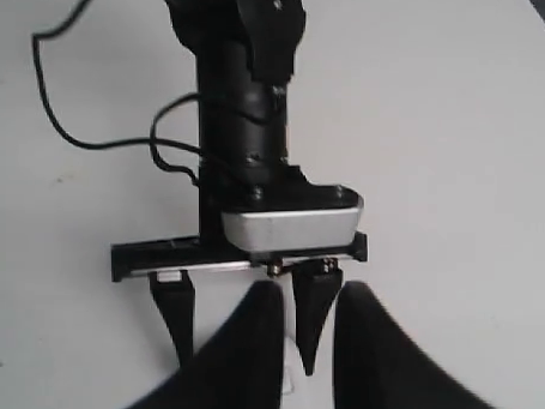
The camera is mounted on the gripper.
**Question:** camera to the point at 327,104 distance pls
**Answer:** around 60.6cm

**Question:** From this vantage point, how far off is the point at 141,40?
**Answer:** around 64.9cm

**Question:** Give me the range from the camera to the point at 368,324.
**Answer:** around 9.6cm

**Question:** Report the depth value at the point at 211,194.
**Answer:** around 35.2cm

